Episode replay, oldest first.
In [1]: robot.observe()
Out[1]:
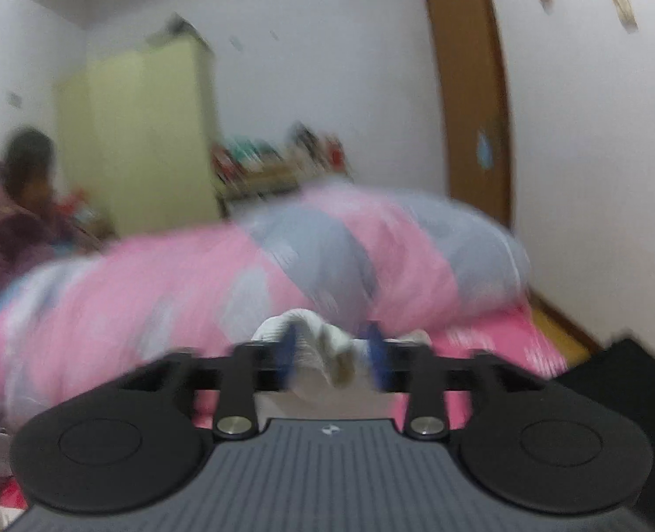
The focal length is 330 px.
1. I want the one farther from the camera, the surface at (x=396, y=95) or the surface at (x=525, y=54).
The surface at (x=396, y=95)
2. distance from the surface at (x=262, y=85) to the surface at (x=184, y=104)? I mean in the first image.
2.0 ft
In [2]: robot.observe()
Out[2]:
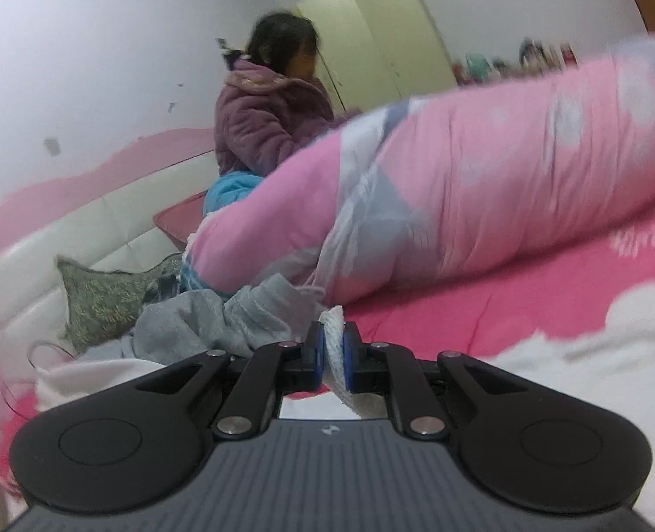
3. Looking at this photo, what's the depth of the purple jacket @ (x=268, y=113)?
2.3 ft
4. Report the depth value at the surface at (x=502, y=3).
4.6 ft
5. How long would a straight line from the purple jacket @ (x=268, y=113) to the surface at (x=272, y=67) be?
0.5 ft
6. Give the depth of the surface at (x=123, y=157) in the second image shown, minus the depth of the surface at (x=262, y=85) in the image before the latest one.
-3.2 ft
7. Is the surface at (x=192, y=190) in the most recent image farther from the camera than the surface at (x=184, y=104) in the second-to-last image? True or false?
False
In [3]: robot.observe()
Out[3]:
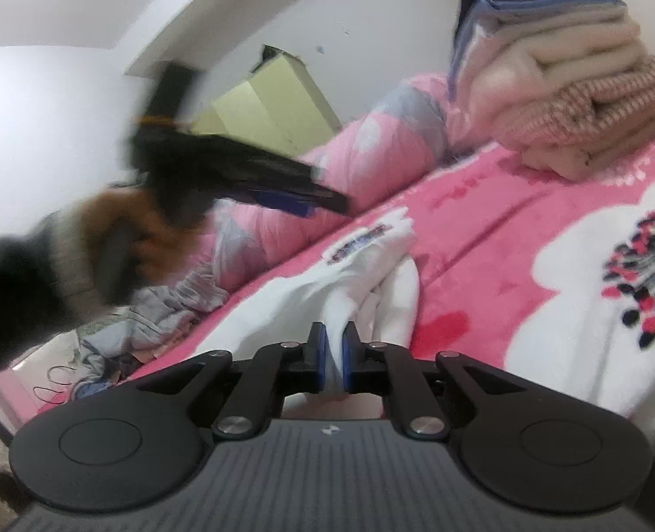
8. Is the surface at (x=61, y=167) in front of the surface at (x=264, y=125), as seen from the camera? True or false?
True
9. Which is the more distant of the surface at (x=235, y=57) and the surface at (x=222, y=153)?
The surface at (x=235, y=57)
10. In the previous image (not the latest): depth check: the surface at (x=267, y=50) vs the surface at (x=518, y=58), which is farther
The surface at (x=518, y=58)
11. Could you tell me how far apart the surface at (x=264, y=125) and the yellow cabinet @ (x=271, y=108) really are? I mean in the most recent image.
0.5 ft
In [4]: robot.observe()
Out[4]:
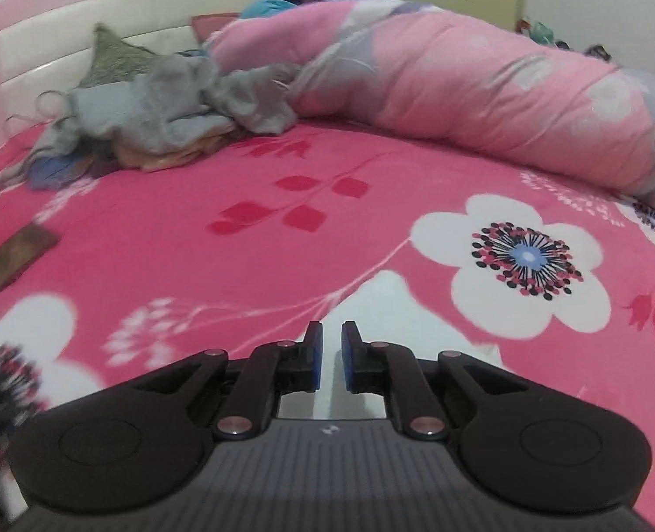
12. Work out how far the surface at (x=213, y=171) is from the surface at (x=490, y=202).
1.3 ft
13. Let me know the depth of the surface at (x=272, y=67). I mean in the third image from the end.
2.4 ft
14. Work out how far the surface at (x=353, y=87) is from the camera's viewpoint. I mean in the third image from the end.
6.0 ft
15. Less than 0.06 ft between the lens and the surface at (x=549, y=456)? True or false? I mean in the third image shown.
False
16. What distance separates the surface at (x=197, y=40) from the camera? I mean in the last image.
3.3 ft
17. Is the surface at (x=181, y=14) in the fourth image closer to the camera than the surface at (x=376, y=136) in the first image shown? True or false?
True
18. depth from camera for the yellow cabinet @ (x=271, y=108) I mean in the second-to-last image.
7.7 ft
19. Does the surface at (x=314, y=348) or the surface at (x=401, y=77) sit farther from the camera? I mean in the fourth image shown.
The surface at (x=401, y=77)
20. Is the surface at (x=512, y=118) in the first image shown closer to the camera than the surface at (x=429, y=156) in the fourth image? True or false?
False
